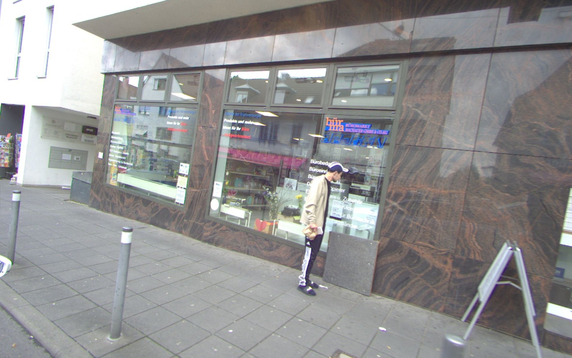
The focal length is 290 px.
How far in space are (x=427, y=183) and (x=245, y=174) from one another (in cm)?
438

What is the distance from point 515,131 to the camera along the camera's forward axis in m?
3.26

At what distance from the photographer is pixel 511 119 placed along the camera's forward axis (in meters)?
3.28

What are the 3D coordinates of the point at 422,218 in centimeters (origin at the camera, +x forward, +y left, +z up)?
(373, -172, -39)

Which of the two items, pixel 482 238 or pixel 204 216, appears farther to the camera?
pixel 204 216

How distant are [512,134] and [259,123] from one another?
9.03 m

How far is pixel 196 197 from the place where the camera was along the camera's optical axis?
5.86 m

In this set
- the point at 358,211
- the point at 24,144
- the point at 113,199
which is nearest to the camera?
the point at 358,211

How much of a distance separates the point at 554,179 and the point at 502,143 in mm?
593

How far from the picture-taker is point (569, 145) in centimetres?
301

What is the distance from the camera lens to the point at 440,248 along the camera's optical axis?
11.8ft

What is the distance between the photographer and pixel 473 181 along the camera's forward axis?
347cm

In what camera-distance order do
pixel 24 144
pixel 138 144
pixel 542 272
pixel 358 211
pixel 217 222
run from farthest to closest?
pixel 24 144 > pixel 138 144 > pixel 217 222 > pixel 358 211 > pixel 542 272

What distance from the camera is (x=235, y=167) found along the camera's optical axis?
7308 millimetres

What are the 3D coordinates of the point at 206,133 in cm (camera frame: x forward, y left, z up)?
(583, 160, 102)

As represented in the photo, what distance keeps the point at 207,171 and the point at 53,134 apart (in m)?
9.62

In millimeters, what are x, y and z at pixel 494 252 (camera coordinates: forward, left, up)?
(3305, -2334, -707)

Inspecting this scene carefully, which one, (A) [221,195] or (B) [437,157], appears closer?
(B) [437,157]

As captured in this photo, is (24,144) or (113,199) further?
(24,144)

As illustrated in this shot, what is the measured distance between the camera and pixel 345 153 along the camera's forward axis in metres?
7.08

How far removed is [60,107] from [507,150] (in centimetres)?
1191

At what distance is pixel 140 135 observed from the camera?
8288 mm

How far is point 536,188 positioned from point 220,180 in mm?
4884
